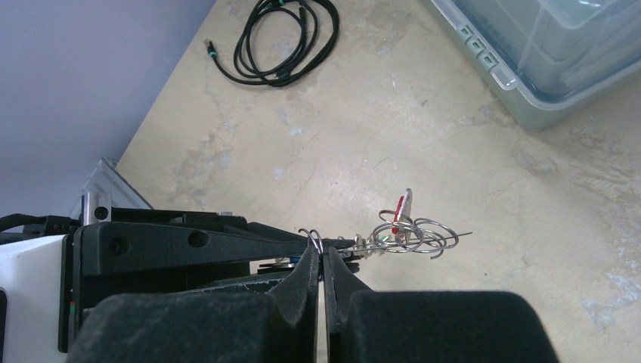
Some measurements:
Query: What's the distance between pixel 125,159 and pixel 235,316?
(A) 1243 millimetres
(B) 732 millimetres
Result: B
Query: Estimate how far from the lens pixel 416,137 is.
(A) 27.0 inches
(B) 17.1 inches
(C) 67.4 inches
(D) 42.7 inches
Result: B
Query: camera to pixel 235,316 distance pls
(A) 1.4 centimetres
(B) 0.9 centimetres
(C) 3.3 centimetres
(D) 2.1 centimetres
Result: C
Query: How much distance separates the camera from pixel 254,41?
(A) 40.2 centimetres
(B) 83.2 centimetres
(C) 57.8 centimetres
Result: C
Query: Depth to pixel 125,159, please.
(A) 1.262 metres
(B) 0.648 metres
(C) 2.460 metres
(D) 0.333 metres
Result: B
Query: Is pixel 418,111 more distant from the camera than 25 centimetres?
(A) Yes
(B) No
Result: A
